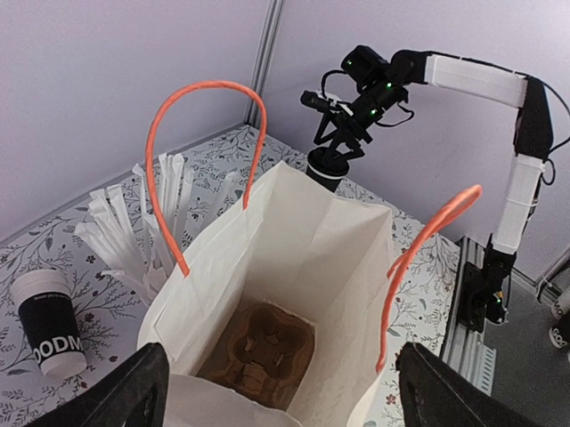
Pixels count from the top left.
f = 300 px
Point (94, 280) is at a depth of 403 mm.
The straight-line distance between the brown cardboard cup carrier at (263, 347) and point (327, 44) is 714 mm.
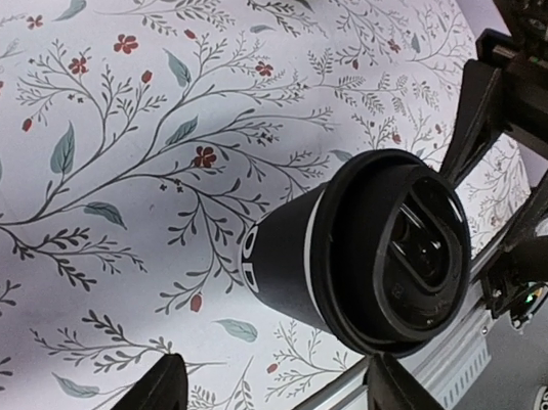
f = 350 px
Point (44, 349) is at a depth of 154 mm.
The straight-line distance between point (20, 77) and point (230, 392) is 239 mm.
